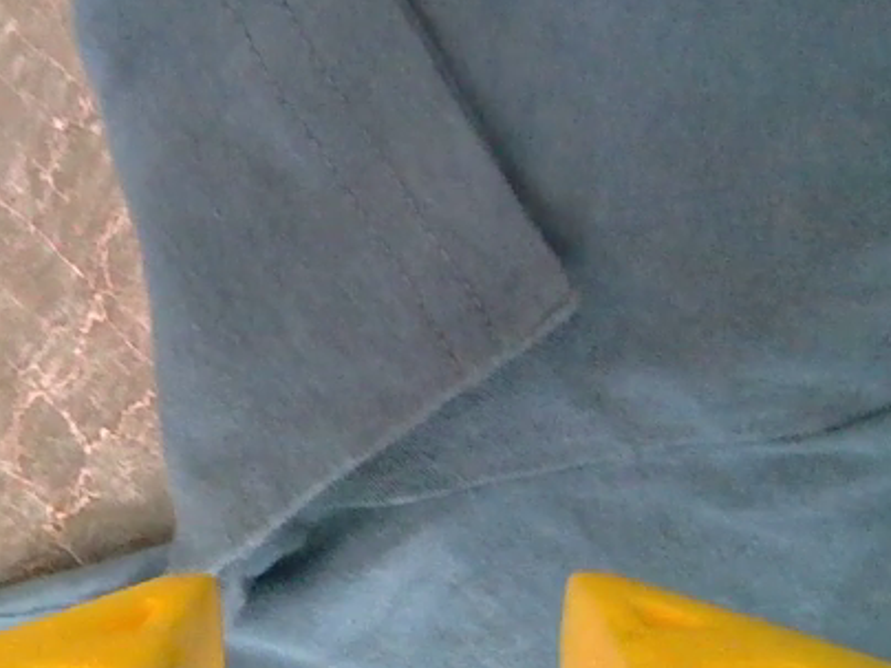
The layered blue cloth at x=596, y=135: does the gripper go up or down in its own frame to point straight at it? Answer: up
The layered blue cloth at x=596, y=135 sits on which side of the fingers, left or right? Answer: right
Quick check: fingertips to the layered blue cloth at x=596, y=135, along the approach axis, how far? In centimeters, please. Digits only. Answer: 3.5
